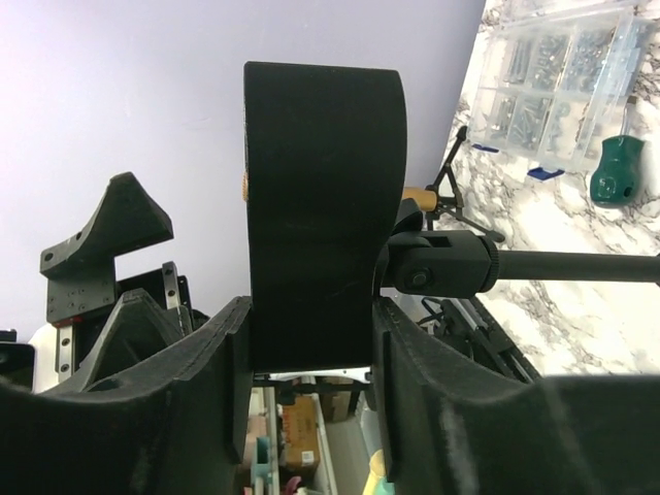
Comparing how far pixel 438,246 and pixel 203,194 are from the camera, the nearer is pixel 438,246.
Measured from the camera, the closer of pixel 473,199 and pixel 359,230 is pixel 359,230.
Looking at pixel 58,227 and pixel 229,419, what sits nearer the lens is pixel 229,419.
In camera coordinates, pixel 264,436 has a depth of 233.2 cm.
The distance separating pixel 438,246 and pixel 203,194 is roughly 62.0 cm.
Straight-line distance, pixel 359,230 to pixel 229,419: 6.1 cm.
